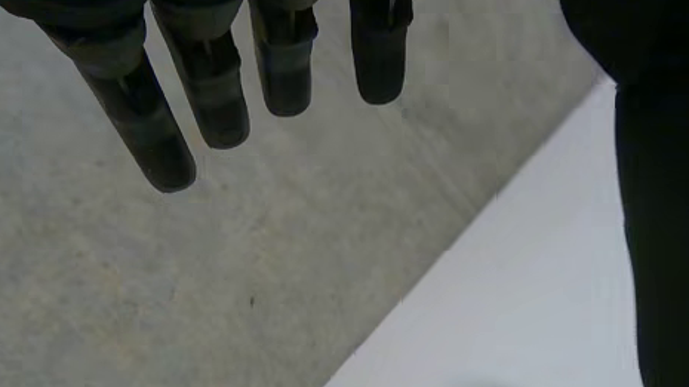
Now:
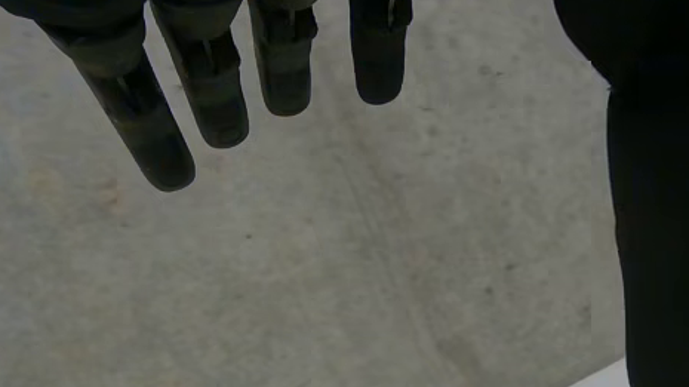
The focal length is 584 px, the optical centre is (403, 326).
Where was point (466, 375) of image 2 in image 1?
[449, 140]
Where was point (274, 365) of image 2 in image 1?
[217, 201]
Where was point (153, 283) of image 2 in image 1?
[9, 145]
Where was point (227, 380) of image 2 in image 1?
[166, 240]
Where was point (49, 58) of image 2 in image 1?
out of view
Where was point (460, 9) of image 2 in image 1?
out of view
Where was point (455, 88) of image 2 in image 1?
out of view
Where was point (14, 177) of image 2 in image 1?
out of view
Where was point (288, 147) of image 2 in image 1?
out of view
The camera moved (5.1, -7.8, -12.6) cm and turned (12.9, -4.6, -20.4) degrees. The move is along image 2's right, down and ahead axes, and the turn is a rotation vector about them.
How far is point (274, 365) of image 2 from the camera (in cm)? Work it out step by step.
In image 1: (217, 201)
Lens distortion: small
Corrected for the turn = (217, 201) rotated by (-12.9, 4.6, 20.4) degrees = (301, 287)
Parallax in y = 287 − 365 = -78 px
Pixels from centre = 287 − 326 = -39 px
Depth = (focal length × move down − pixels from centre × move ahead) ÷ parallax = (584 × (-7.8) − (-39) × (-12.6)) ÷ (-78) = (-4555.2 − 491.4) ÷ (-78) = -5046.6 ÷ (-78) = 64.7 cm
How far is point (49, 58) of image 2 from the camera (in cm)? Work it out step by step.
In image 1: out of view, so can't triangulate
Estimated depth ≈ 58.5 cm
